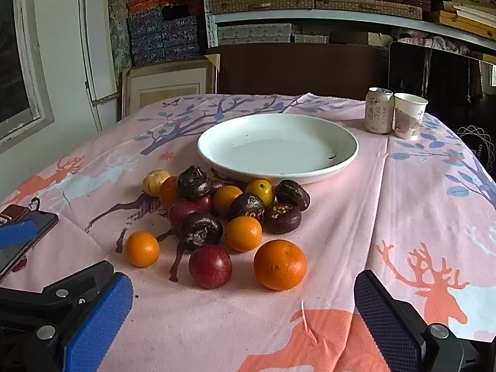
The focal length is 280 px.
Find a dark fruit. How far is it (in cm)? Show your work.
Pixel: (209, 263)
Edges: (200, 247), (221, 285)
Apparent span = √((221 - 200)² + (285 - 247)²) = 43 px
True span ≈ 3.8 cm
Depth = focal length · true span / apparent span = 280 · 3.8 / 43 = 24.7 cm
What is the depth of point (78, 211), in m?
0.356
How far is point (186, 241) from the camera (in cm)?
26.7
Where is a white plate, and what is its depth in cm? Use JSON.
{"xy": [271, 147], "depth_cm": 47.1}
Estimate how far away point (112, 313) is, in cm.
8.8
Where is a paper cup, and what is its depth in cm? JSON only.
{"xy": [411, 106], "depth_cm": 44.3}
